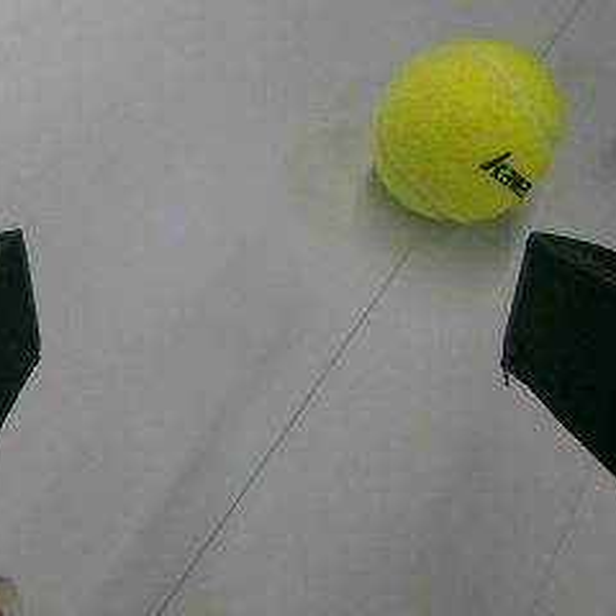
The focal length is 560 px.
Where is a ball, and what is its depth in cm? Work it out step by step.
Pixel: (468, 127)
Opposite edges: (382, 101), (550, 157)
Size in pixels = sqrt((550 - 382)**2 + (157 - 101)**2) = 177 px
True size ~ 6.1 cm
Distance = focal length * true size / size in pixels = 560 * 6.1 / 177 = 19.3 cm
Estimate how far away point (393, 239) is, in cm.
22.7
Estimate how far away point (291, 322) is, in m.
0.21
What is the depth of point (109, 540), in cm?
16.8
